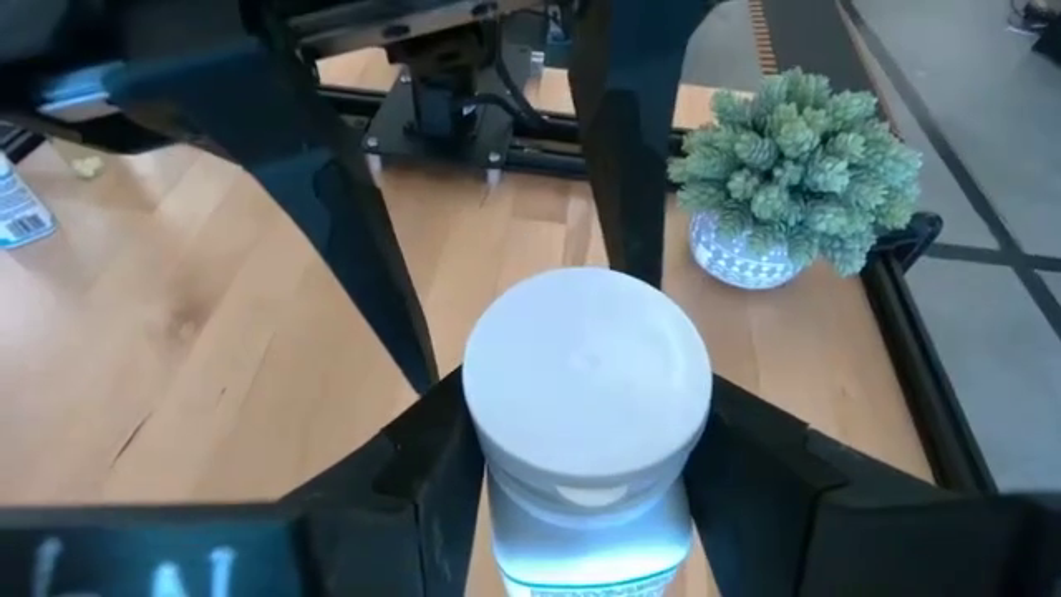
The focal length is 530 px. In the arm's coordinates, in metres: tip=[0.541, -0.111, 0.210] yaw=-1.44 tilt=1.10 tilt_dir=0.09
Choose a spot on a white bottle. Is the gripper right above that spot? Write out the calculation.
White bottle: pixel (587, 433)
Where the gripper would land: (580, 391)
Offset right in the image ~ -0.004 m
Offset up in the image ~ -0.023 m
Image right, in the arm's axes = (cos(yaw), sin(yaw)) = (cos(-1.44), sin(-1.44)) = (0.130, -0.991)
Image up, in the arm's axes = (-sin(yaw), cos(yaw)) = (0.991, 0.130)
Move = offset right * image right + offset up * image up = -0.004 * (0.130, -0.991) + (-0.023) * (0.991, 0.130) = (-0.023, 0.001) m
New position = tip + move = (0.541, -0.111) + (-0.023, 0.001) = (0.518, -0.110) m
Distance to move = sqrt((-0.023)**2 + 0.001**2) = 0.023 m
Lined up (within 0.02 m)? 0.023 >= 0.02, so no
